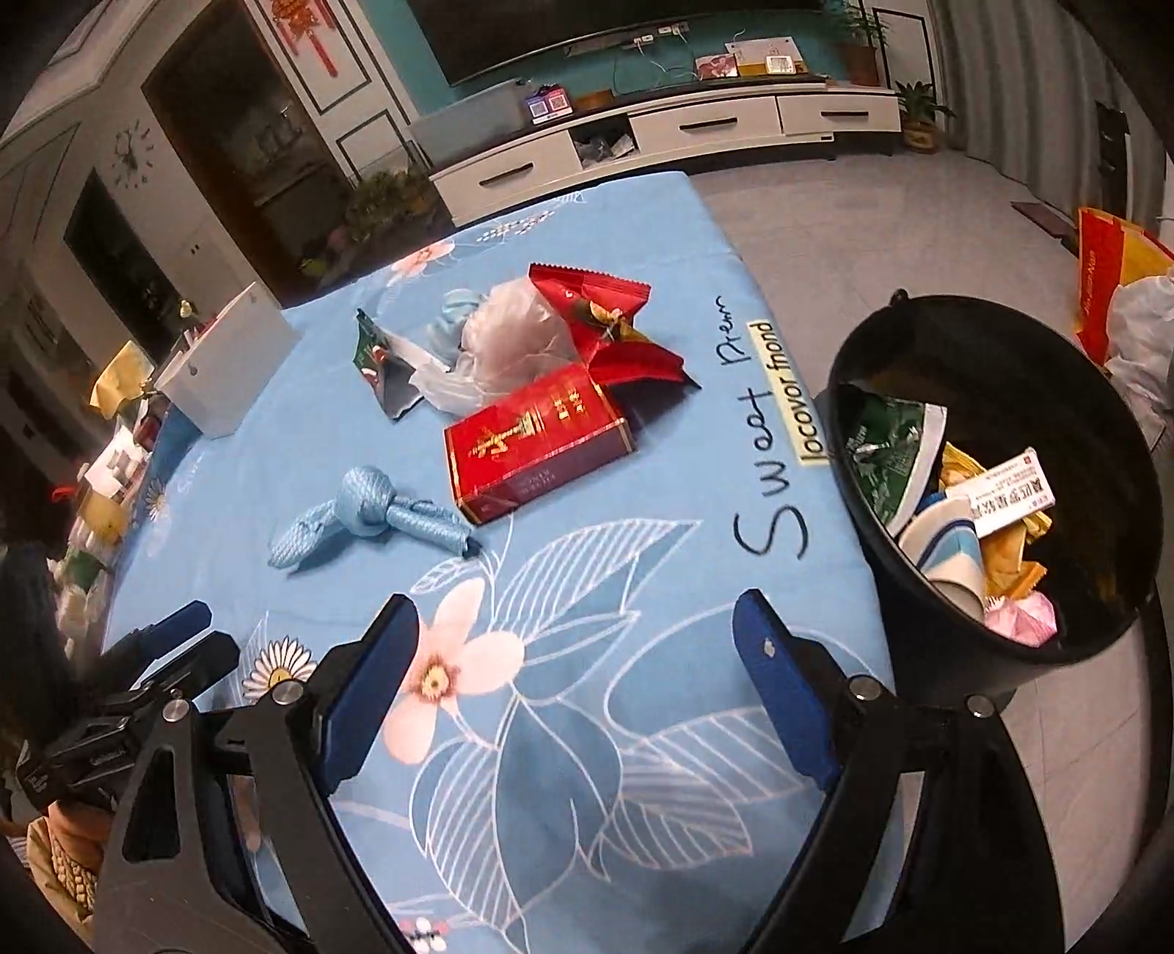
In real life, the red box seen at x=556, y=428 is about 8.6 cm long.
A string stretched from the white box seen at x=213, y=382 to the red box seen at x=556, y=428 would measure 50.2 cm.
